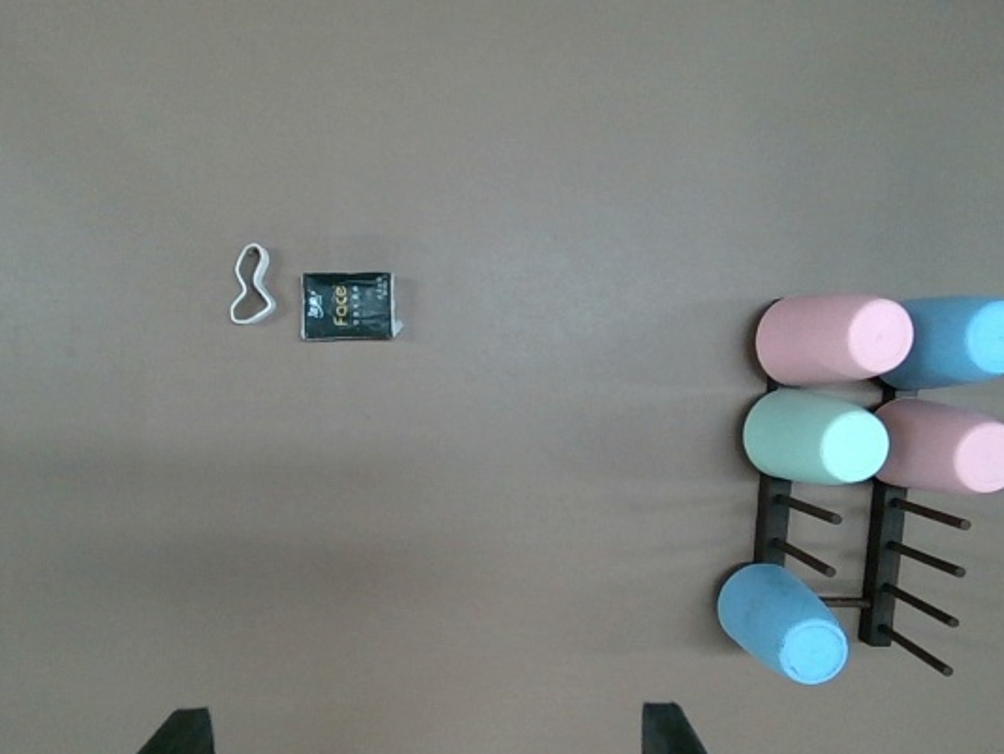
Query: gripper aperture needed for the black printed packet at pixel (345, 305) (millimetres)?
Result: Roughly 51 mm.
